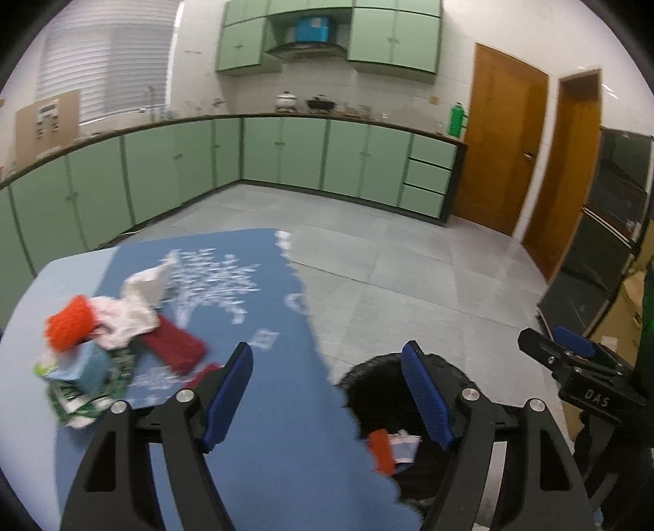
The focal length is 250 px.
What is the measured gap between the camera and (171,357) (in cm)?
20.3

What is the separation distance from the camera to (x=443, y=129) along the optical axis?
5.379ft

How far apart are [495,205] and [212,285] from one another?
9.068 feet

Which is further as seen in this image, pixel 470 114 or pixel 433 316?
pixel 470 114

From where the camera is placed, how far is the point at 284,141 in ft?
6.742

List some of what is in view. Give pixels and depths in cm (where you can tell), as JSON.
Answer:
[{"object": "orange net", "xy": [68, 324]}, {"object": "blue tablecloth", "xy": [266, 429], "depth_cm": 17.5}, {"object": "dark appliance", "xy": [605, 228]}]

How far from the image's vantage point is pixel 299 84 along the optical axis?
212.2cm

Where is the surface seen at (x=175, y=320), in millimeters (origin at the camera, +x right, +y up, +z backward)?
(-181, -51, -256)

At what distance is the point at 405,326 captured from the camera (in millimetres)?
986

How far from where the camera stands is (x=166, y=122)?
1.277 metres

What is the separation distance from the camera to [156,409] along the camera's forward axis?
0.065 m

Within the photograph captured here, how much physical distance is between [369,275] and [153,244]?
40.79 inches

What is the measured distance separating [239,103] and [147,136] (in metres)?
1.712

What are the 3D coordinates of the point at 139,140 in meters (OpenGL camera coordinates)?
(-1.268, 0.928, -1.141)

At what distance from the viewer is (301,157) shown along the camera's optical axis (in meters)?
2.096

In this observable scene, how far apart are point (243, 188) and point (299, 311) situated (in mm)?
2363

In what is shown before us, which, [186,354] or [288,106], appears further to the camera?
[288,106]

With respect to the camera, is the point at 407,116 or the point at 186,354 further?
the point at 407,116
